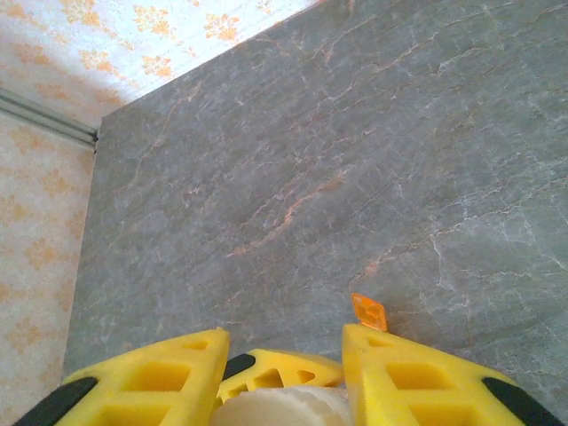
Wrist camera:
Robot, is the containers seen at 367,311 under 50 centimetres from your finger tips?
yes
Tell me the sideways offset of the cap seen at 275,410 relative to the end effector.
0.3 centimetres to the left
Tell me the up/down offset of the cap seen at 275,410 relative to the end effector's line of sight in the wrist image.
0.4 centimetres down
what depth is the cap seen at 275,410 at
about 8.0 centimetres
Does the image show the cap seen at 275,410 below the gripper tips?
yes
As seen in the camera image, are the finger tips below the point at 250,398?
no
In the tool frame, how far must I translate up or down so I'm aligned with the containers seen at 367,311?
12.3 centimetres down
